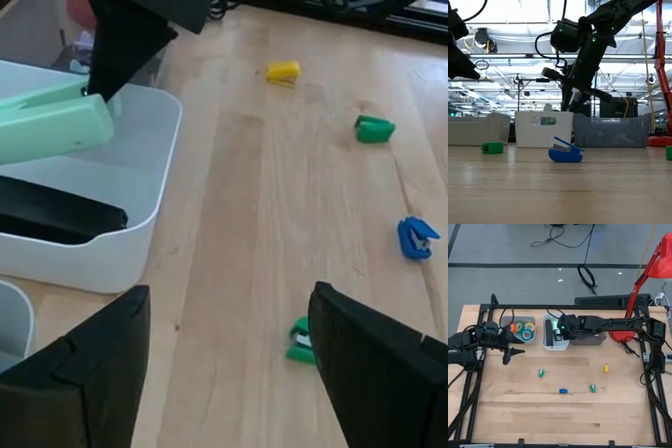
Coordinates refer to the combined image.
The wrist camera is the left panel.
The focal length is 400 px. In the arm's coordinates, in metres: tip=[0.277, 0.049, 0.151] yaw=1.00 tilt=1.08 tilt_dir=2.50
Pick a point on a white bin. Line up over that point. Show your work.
White bin: pixel (143, 188)
Going straight down, the gripper lands at: (175, 446)
Gap right in the picture ≈ -0.032 m
Gap up in the picture ≈ 0.194 m
Picture right, in the arm's axes = (cos(yaw), sin(yaw)) = (cos(1.00), sin(1.00)) = (0.540, 0.841)
Picture up, in the arm's axes = (-sin(yaw), cos(yaw)) = (-0.841, 0.540)
Move = gap right × picture right + gap up × picture up = -0.032 × (0.540, 0.841) + 0.194 × (-0.841, 0.540) = (-0.180, 0.078) m
Goal = tip + move = (0.277, 0.049) + (-0.180, 0.078) = (0.097, 0.127) m
Length of the move = √((-0.180)² + 0.078²) = 0.196 m
Lined up to begin with (within 0.02 m)? 0.196 ≥ 0.02, so no
